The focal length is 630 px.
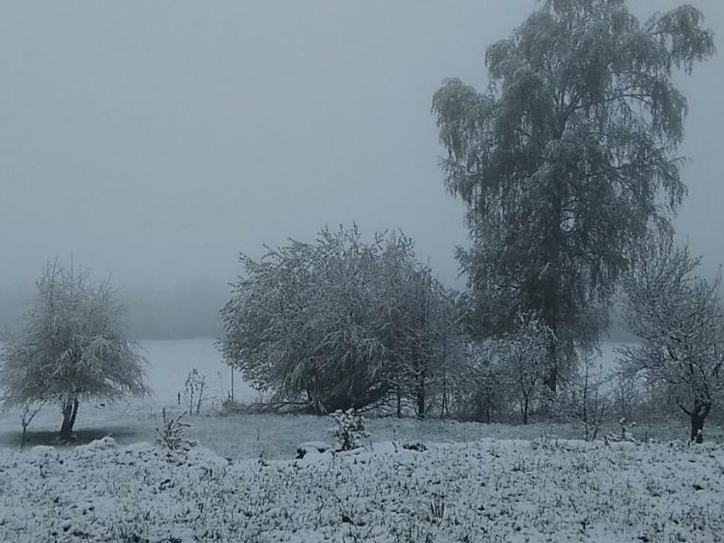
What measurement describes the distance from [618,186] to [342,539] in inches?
658

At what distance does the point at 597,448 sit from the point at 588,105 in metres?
12.8

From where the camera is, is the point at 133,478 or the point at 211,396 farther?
the point at 211,396

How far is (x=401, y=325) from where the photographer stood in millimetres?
23594

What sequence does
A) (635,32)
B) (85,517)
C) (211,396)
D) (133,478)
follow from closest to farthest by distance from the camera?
(85,517) < (133,478) < (635,32) < (211,396)

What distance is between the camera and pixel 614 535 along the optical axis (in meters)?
7.44

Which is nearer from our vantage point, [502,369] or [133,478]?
[133,478]

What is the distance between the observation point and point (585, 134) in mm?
20072

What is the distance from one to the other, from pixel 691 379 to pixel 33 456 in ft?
47.2

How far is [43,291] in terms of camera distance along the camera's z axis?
23.6 metres

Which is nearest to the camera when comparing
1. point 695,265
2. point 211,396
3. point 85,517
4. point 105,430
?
point 85,517

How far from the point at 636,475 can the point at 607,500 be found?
4.45 feet

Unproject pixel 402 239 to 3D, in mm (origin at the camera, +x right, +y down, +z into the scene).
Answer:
(1609, -1313, 25432)

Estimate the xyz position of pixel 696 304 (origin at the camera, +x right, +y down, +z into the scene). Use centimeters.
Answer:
(776, 76, 1504)

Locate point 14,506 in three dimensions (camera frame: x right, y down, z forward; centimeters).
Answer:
(-533, 361, 960)

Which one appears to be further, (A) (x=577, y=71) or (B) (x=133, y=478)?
(A) (x=577, y=71)

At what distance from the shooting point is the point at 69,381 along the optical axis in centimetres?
2250

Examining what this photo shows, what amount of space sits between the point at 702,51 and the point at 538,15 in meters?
5.08

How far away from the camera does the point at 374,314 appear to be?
77.4ft

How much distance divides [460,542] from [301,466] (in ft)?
16.4

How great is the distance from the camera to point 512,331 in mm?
21739

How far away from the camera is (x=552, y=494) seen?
30.3 feet

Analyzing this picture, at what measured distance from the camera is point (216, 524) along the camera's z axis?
8644mm
